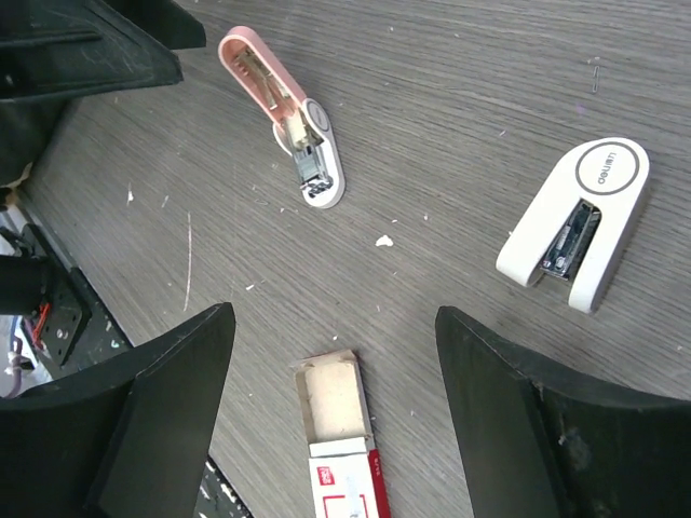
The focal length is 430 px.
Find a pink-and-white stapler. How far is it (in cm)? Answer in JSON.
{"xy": [286, 113], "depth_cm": 26.2}
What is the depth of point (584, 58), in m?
0.192
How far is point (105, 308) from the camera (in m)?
0.400
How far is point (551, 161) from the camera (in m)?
0.195
